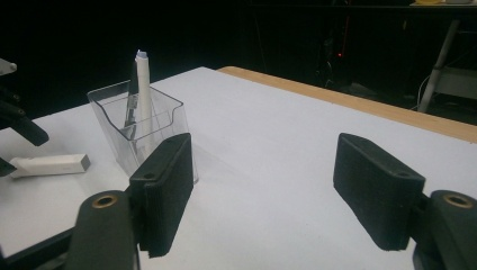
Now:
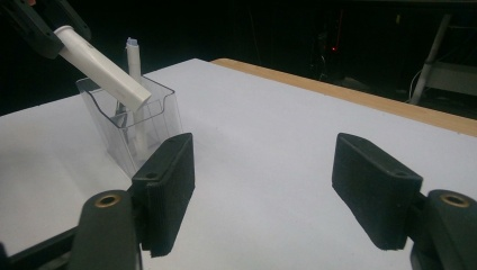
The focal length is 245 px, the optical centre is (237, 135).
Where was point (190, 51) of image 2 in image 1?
[197, 59]
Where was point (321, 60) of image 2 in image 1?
[327, 66]
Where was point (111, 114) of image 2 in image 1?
[121, 125]
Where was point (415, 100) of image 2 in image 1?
[424, 107]
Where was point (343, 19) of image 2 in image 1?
[349, 26]
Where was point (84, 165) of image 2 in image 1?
[94, 175]
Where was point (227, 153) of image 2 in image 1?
[234, 163]
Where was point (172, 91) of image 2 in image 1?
[181, 103]
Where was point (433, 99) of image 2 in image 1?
[442, 105]
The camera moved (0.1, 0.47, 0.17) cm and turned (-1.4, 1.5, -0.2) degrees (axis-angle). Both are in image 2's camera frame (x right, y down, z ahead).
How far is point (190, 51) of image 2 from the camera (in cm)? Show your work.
In image 1: (197, 59)
Lens distortion: small
Without the rotation = (197, 59) rotated by (1.4, -1.5, 0.2) degrees = (190, 52)
Shift in y = 52 - 51 = 1 px, too small to triangulate
Estimated depth ≈ 137.4 cm
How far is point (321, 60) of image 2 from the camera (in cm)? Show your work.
In image 1: (327, 66)
Lens distortion: small
Without the rotation = (327, 66) rotated by (1.4, -1.5, 0.2) degrees = (321, 60)
Shift in x = 321 - 321 = 0 px, too small to triangulate
Estimated depth ≈ 182.6 cm
